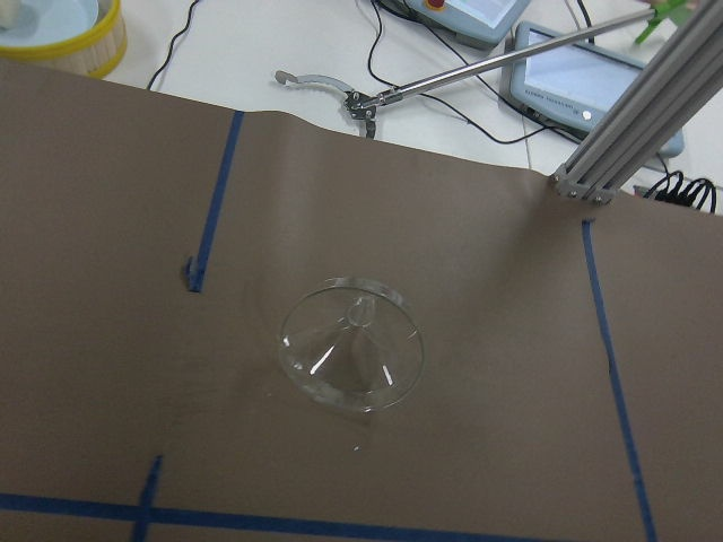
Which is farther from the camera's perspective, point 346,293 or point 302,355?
point 346,293

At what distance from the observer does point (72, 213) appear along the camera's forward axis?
18.07 inches

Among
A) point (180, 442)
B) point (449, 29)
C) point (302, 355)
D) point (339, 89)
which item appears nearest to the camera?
point (180, 442)

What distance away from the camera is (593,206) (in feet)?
1.99

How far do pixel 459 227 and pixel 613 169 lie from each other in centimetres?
17.9

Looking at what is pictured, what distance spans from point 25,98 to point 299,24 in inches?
17.47

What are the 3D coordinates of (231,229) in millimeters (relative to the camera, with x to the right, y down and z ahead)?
(-121, -41, 486)

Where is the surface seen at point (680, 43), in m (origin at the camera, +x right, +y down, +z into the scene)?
(0.266, -0.193, 0.436)

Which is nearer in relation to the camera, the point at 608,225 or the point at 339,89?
the point at 608,225

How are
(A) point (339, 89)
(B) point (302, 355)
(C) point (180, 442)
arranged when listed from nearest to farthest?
(C) point (180, 442) → (B) point (302, 355) → (A) point (339, 89)

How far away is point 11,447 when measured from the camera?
1.191 feet

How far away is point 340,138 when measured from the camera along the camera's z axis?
0.57m

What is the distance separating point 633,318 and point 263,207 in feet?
1.28

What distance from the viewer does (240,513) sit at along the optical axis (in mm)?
374

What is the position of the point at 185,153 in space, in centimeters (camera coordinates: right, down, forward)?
(-17.3, -11.9, 51.7)

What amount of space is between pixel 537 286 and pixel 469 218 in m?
0.10

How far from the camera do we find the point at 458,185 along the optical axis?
57.7 cm

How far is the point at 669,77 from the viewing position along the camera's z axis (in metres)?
0.45

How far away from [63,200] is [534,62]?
2.413 feet

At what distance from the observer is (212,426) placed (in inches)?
15.68

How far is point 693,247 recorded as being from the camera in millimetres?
611

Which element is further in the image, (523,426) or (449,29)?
(449,29)

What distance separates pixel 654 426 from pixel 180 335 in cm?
43.0
